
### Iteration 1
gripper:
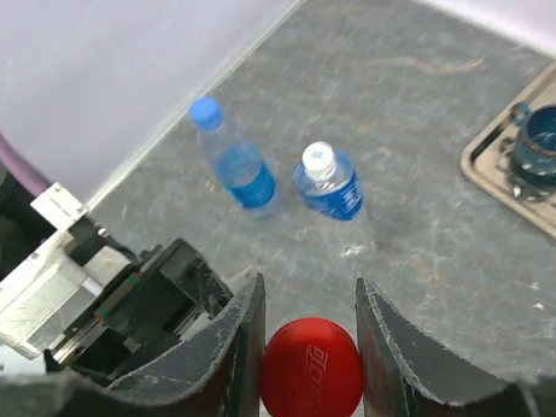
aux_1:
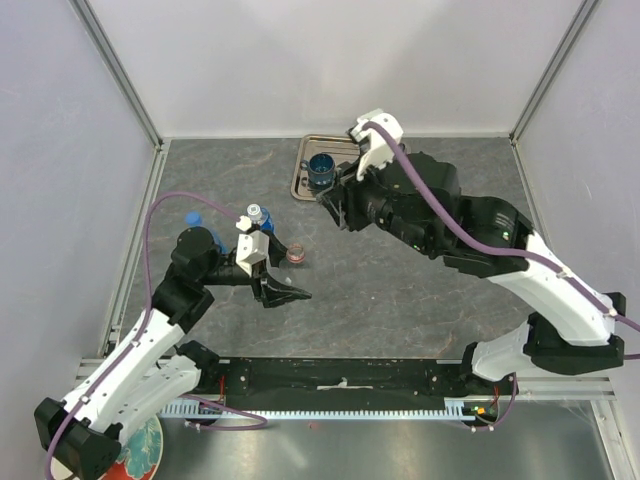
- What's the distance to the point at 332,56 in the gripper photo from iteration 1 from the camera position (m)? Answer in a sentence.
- The camera sees the point at 332,56 in the gripper photo from iteration 1 at a depth of 0.792 m.

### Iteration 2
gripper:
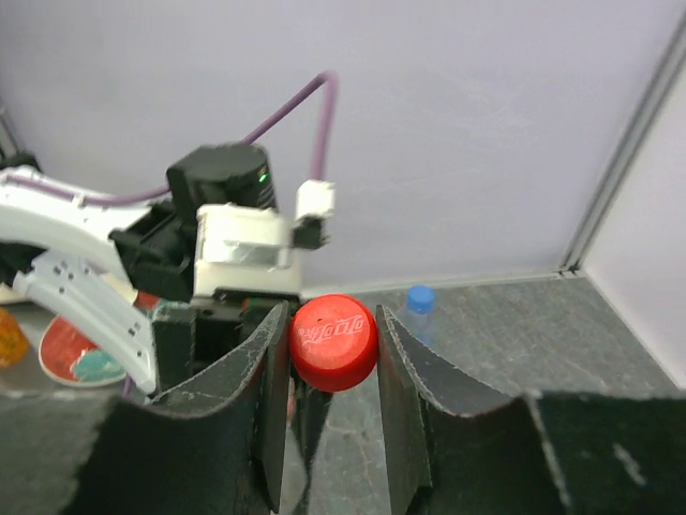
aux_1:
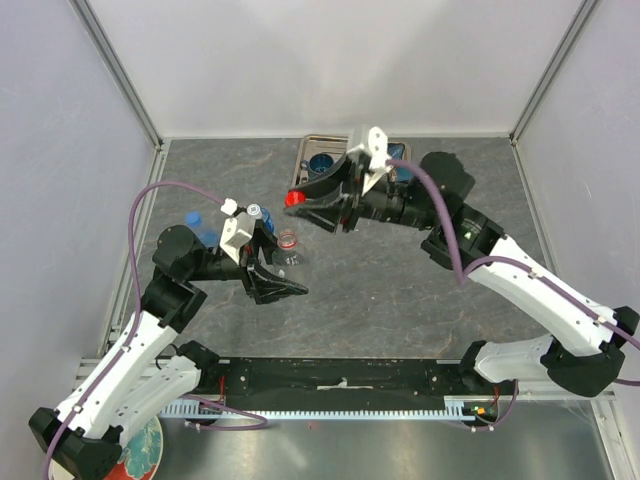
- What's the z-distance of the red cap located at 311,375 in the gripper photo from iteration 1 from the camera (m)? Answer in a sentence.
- The z-distance from the camera to the red cap located at 311,375 in the gripper photo from iteration 1 is 0.120 m.
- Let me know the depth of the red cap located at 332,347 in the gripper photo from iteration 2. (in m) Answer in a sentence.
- The depth of the red cap located at 332,347 in the gripper photo from iteration 2 is 0.128 m.
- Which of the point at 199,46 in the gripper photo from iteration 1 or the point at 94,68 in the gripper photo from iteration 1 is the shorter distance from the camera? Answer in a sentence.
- Weighing the point at 199,46 in the gripper photo from iteration 1 against the point at 94,68 in the gripper photo from iteration 1 for camera distance, the nearer is the point at 94,68 in the gripper photo from iteration 1.
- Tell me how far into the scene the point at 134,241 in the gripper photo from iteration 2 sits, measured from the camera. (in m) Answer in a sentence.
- As far as I can tell, the point at 134,241 in the gripper photo from iteration 2 is 0.330 m from the camera.
